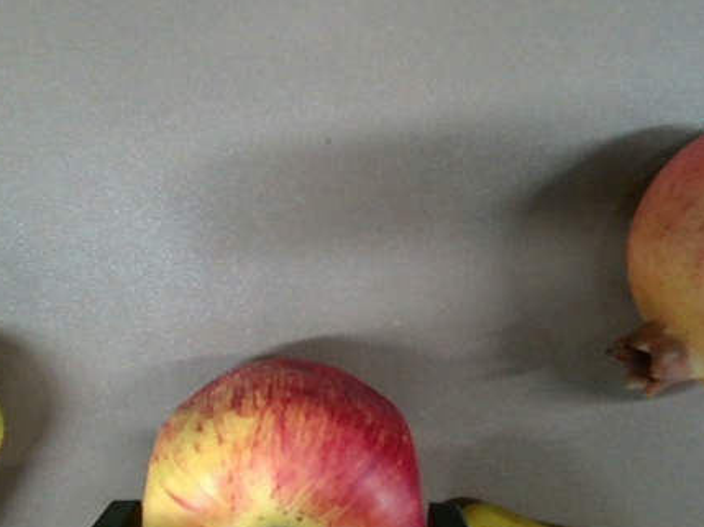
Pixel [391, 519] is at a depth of 129 mm.
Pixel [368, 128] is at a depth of 185 mm.
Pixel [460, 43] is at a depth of 184 mm.
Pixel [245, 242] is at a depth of 186 mm.
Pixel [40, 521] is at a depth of 190 mm.
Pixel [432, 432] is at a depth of 190 mm.
